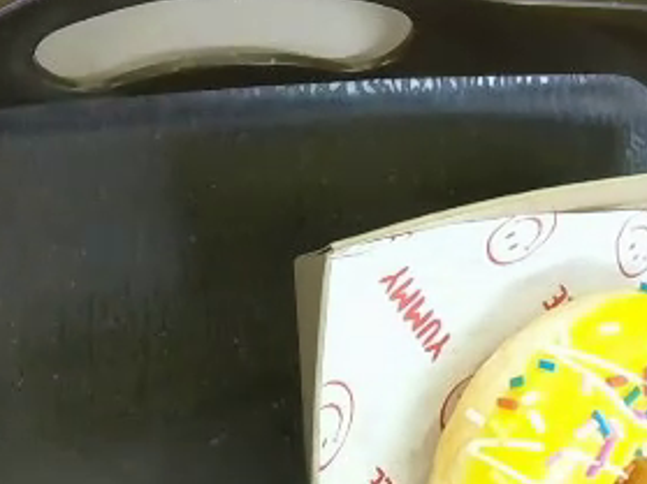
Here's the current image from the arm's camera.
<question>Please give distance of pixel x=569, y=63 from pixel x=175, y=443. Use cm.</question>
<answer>14.4 cm</answer>
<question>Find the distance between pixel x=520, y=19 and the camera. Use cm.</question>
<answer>19.2 cm</answer>
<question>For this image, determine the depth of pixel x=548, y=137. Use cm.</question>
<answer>21.8 cm</answer>
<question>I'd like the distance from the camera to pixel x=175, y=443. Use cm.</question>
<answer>21.6 cm</answer>
